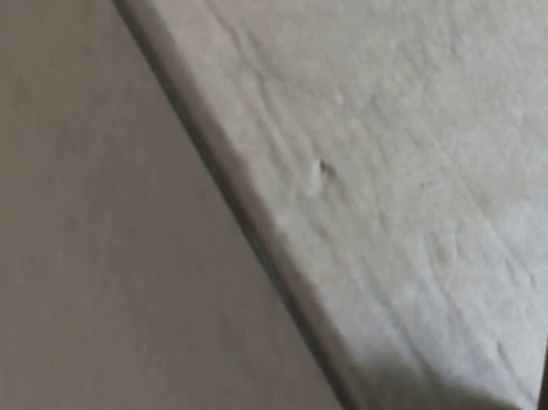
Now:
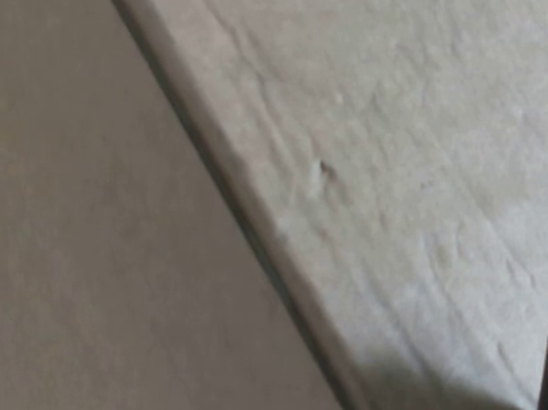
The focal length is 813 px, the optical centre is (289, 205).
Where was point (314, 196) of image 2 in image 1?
[314, 195]
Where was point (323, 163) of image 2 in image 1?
[323, 162]
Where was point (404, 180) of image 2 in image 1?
[404, 180]
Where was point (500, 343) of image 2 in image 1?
[499, 342]
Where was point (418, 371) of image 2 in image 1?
[417, 370]
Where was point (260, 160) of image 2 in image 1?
[260, 159]
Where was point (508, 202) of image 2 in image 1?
[508, 202]
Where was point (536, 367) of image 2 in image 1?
[536, 367]
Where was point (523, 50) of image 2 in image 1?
[522, 51]
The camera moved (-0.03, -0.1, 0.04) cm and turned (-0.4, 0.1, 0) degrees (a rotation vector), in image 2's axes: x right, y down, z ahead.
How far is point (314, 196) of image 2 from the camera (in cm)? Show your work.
Match in image 1: (314, 195)
Lens distortion: small
With the camera's turn undone = (314, 195) rotated by (0.4, -0.1, 0) degrees = (313, 189)
Parallax in y = 189 - 196 = -7 px, too small to triangulate
Estimated depth ~ 12.7 cm
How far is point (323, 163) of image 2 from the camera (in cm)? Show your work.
Match in image 1: (323, 162)
Lens distortion: small
With the camera's turn undone = (323, 162) rotated by (0.4, -0.1, 0) degrees = (322, 156)
Parallax in y = 156 - 163 = -7 px, too small to triangulate
Estimated depth ~ 13.2 cm
